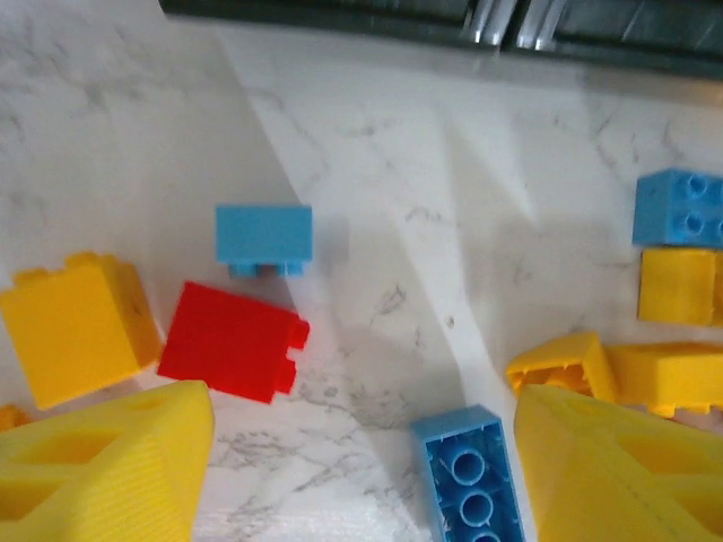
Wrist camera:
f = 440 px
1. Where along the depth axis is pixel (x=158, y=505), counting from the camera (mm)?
73 mm.
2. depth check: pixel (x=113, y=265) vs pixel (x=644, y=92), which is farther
Pixel (x=644, y=92).
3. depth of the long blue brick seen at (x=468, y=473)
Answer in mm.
165 mm.
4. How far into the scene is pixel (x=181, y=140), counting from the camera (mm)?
172 mm.
